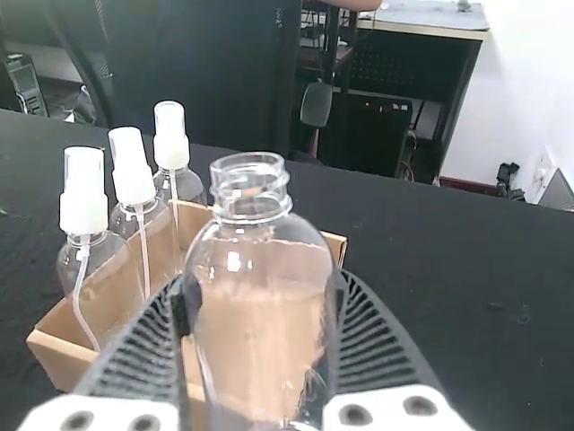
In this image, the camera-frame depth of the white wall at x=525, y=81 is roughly 48.0 inches.
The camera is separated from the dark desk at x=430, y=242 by 14.7 inches.
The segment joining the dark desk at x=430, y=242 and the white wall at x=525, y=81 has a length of 43.9 inches.
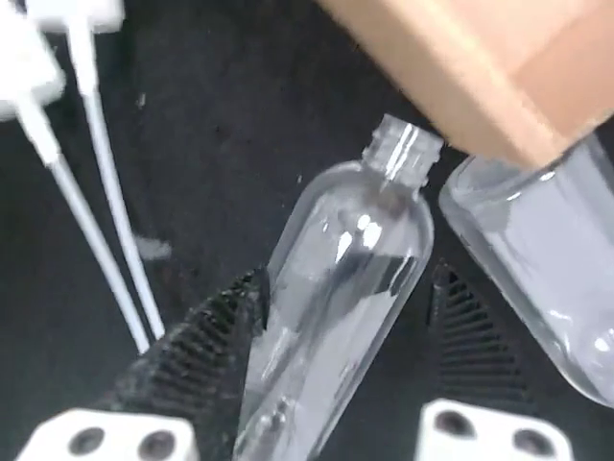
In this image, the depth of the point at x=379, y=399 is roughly 6.8 inches.
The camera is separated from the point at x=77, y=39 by 4.9 inches.
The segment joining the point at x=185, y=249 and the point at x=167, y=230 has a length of 0.3 inches.
